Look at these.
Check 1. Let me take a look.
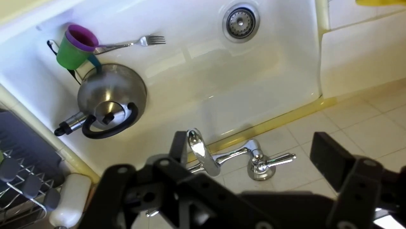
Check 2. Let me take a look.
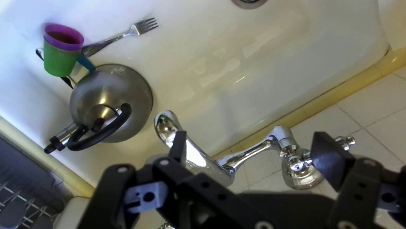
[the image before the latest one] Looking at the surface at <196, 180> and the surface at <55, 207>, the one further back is the surface at <55, 207>.
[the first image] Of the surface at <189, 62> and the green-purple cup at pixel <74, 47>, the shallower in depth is the green-purple cup at pixel <74, 47>.
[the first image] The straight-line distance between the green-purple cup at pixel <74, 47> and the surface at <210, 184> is 0.626 m.
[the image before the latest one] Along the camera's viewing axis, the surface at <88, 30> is 0.625 m out.
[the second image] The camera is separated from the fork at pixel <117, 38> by 0.567 m.
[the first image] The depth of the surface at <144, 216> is 0.620 m.
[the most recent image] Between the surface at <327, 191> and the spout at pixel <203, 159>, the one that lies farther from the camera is the surface at <327, 191>.
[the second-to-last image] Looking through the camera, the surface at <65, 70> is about 0.665 m away.
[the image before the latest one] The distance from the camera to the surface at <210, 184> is 0.091 m.
